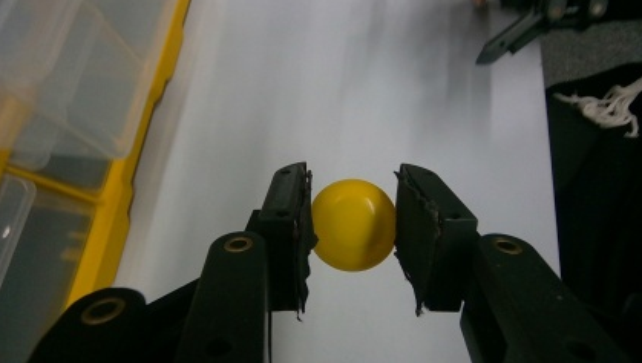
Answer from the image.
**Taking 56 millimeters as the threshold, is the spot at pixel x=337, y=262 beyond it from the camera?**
Yes

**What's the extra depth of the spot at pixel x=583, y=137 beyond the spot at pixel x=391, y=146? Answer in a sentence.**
From the camera, the spot at pixel x=583, y=137 is more distant than the spot at pixel x=391, y=146 by 48 millimeters.

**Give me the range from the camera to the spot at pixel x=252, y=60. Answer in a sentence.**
The camera sees the spot at pixel x=252, y=60 at a depth of 322 millimeters.

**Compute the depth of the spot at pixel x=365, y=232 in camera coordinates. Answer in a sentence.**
The distance from the camera to the spot at pixel x=365, y=232 is 89 millimeters.

